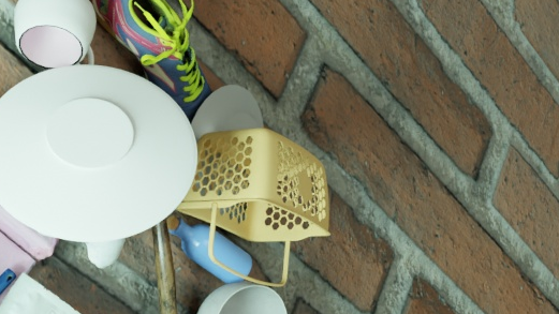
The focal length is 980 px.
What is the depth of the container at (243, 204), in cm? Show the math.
Opposite edges: (254, 128), (254, 283)
Physical size ≈ 19.0 cm
Size in pixels = 283 − 128 = 155 px
Depth = focal length × physical size ÷ size in pixels = 980 × 19.0 ÷ 155 = 120.1 cm
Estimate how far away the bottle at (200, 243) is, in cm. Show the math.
Opposite edges: (168, 219), (247, 274)
Physical size ≈ 12.3 cm
Size in pixels = √((247 − 168)² + (274 − 219)²) = 96 px
Depth = focal length × physical size ÷ size in pixels = 980 × 12.3 ÷ 96 = 125.6 cm
